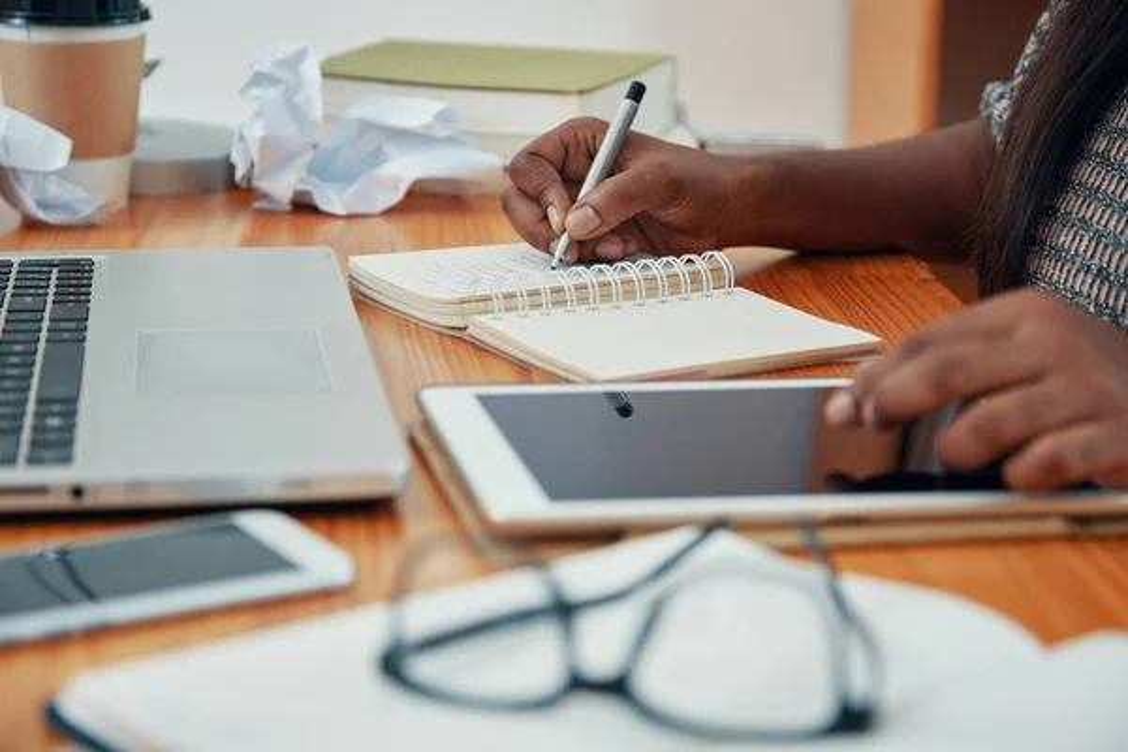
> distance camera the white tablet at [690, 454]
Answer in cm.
81.1 cm
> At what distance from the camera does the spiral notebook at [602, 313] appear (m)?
0.991 m
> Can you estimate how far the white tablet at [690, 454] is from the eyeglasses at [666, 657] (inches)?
6.1 in
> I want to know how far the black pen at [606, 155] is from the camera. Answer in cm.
109.7 cm
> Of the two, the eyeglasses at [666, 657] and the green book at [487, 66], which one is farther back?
the green book
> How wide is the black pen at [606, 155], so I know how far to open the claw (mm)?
8 mm
